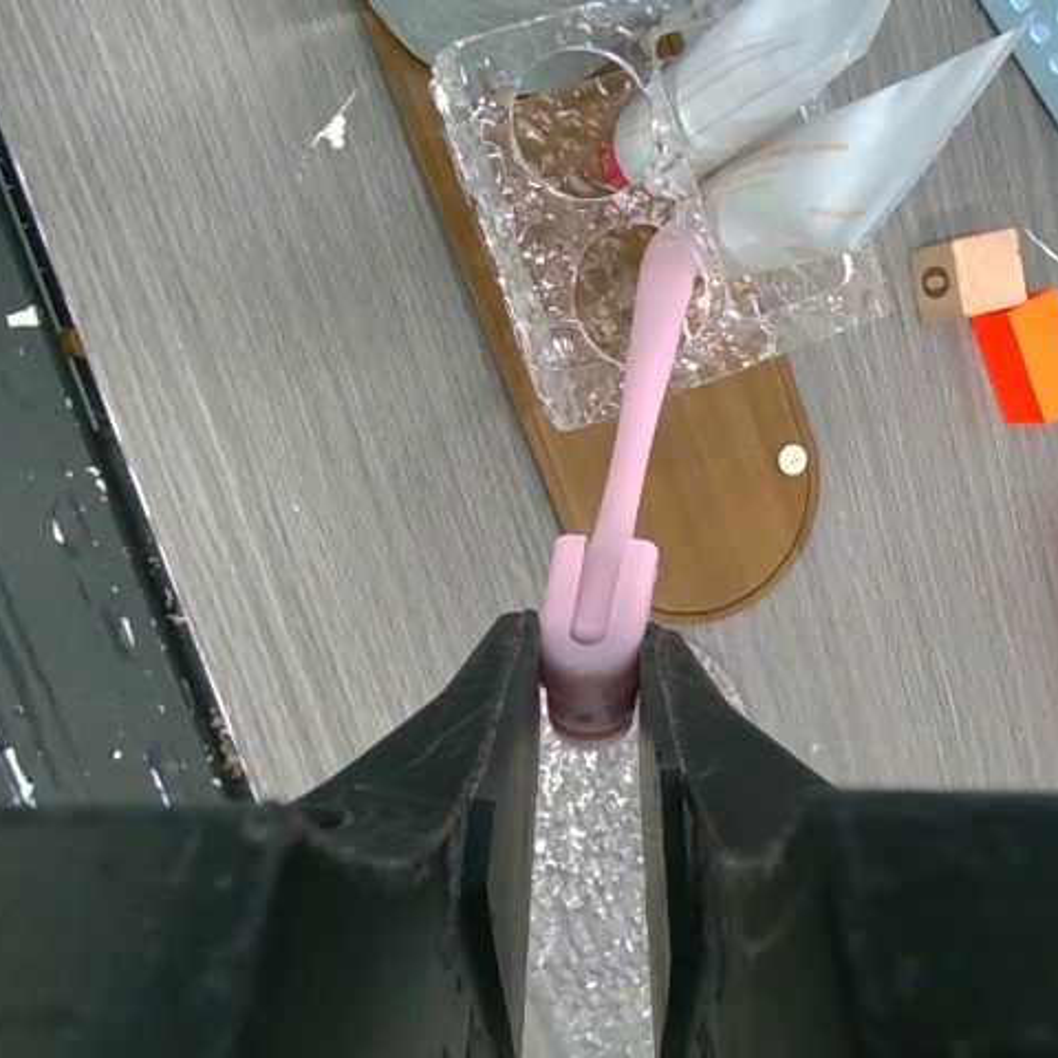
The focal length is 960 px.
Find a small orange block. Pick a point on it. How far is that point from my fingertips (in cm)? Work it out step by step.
Where the fingertips would meet: at (587, 640), depth ≈ 14.9 cm
Small orange block: at (1026, 336), depth ≈ 38.1 cm
Forward = object depth - fingertip depth = 38.1 - 14.9 = 23.2 cm
Right of the fingertips ≈ 17.1 cm
Down from the fingertips ≈ -9.5 cm
Total distance = √(forward² + right² + down²) = √(23.2² + 17.1² + (-9.5)²) = 30.3 cm
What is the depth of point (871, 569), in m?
0.403
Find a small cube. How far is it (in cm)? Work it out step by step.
Pixel: (968, 270)
Edge pixels: (961, 238), (976, 315)
Size in pixels = √((976 - 961)² + (315 - 238)²) = 78 px
True size ≈ 3.0 cm
Depth = focal length × true size / size in pixels = 960 × 3.0 / 78 = 36.9 cm
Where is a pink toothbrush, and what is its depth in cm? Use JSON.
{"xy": [605, 567], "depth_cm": 13.9}
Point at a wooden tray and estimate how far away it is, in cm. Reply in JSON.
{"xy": [728, 512], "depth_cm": 35.4}
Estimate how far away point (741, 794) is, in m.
0.080
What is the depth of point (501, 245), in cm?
25.3
